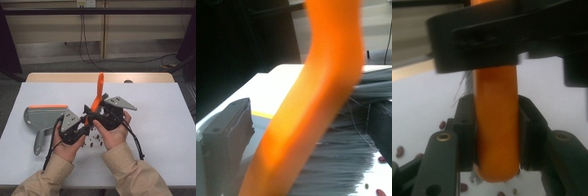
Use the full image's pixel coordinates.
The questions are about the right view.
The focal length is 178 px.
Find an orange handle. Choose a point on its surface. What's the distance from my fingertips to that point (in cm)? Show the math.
Where the fingertips would meet: pixel (491, 109), depth ≈ 11.4 cm
Orange handle: pixel (497, 122), depth ≈ 8.5 cm
Forward = object depth − fingertip depth = 8.5 − 11.4 = -2.9 cm
Right of the fingertips ≈ 0.1 cm
Down from the fingertips ≈ 0.4 cm
Straight-line distance = √(forward² + right² + down²) = √((-2.9)² + 0.1² + 0.4²) = 2.9 cm
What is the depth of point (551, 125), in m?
0.28
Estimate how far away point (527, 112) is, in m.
0.08
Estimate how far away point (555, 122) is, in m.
0.28
